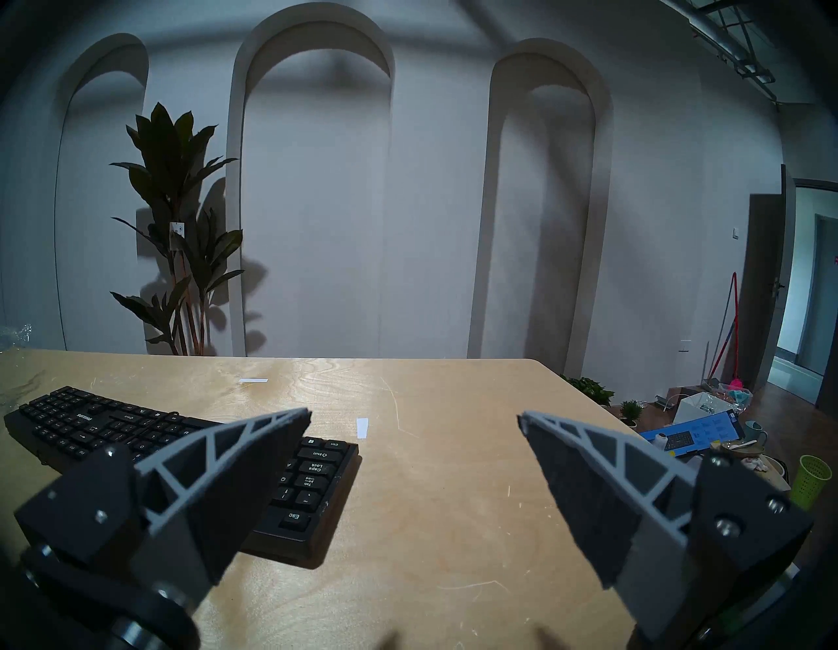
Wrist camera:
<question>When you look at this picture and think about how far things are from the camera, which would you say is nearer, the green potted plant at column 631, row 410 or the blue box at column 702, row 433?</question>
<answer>It looks like the blue box is nearer.</answer>
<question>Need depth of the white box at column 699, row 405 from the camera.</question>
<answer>Estimated at 144.5 centimetres.</answer>
